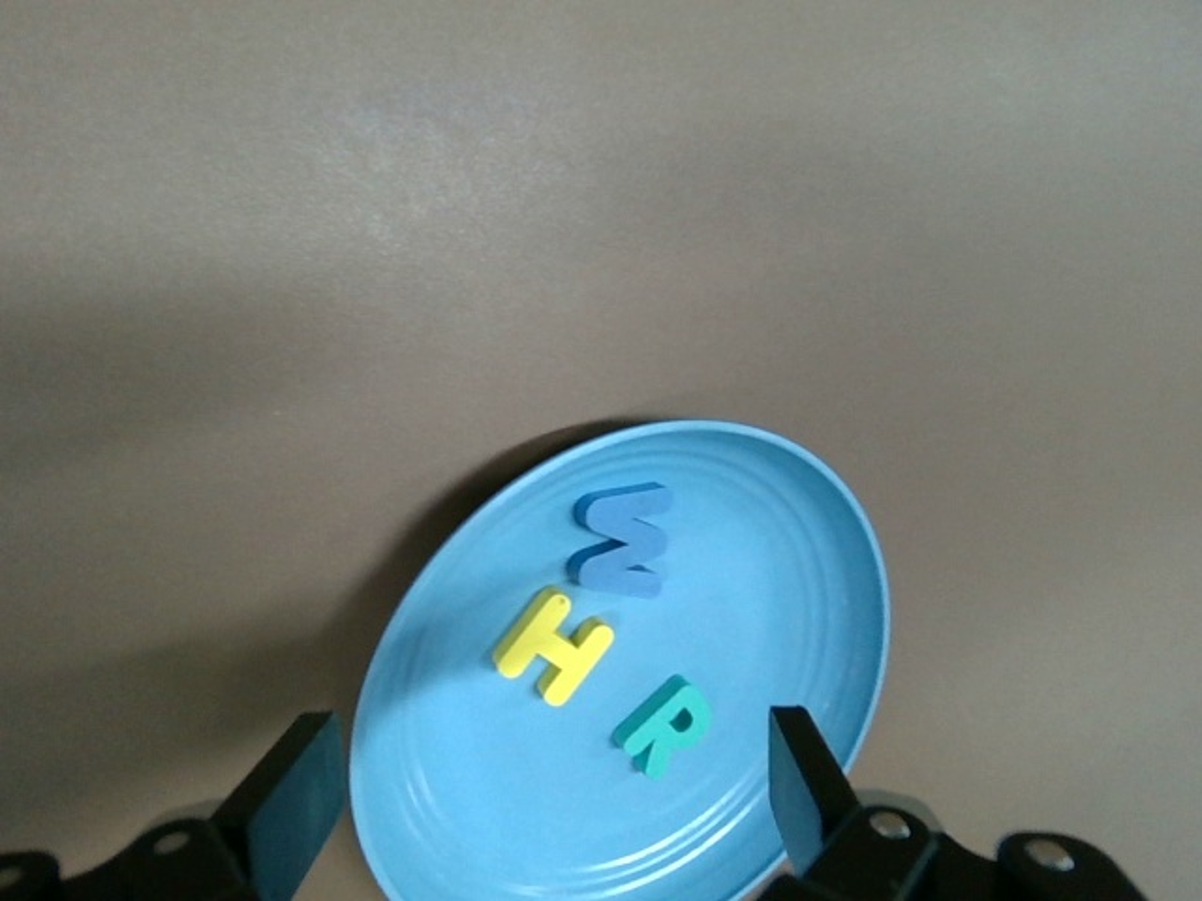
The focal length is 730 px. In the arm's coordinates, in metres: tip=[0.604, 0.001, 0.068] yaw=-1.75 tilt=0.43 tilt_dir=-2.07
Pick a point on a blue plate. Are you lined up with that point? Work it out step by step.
Blue plate: pixel (494, 793)
Where the gripper would land: (479, 598)
Offset right in the image ≈ 0.001 m
Offset up in the image ≈ -0.072 m
Image right, in the arm's axes = (cos(yaw), sin(yaw)) = (cos(-1.75), sin(-1.75)) = (-0.178, -0.984)
Image up, in the arm's axes = (-sin(yaw), cos(yaw)) = (0.984, -0.178)
Move = offset right · image right + offset up · image up = 0.001 · (-0.178, -0.984) + (-0.072) · (0.984, -0.178) = (-0.071, 0.012) m
New position = tip + move = (0.604, 0.001) + (-0.071, 0.012) = (0.533, 0.013) m
Distance to move = √((-0.071)² + 0.012²) = 0.072 m
Lined up (within 0.02 m)? 0.072 ≥ 0.02, so no
